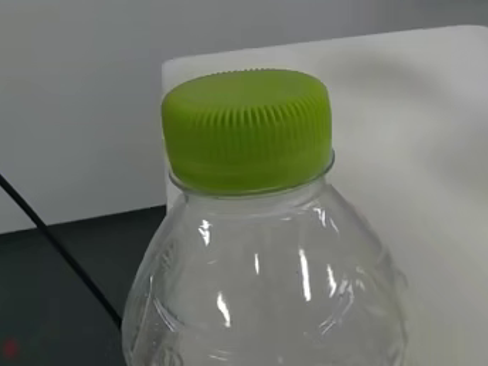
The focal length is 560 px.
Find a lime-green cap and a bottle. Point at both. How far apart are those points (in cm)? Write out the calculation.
Lime-green cap: pixel (251, 131), depth ≈ 9.1 cm
Bottle: pixel (265, 348), depth ≈ 10.0 cm
Gap across the image ≈ 3.7 cm
Depth gap = 10.0 - 9.1 = 0.9 cm
Distance = √(gap across the image² + depth gap²) = √(3.7² + 0.9²) = 3.8 cm
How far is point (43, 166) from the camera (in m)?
1.823
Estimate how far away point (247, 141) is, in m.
0.091
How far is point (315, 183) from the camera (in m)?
0.102
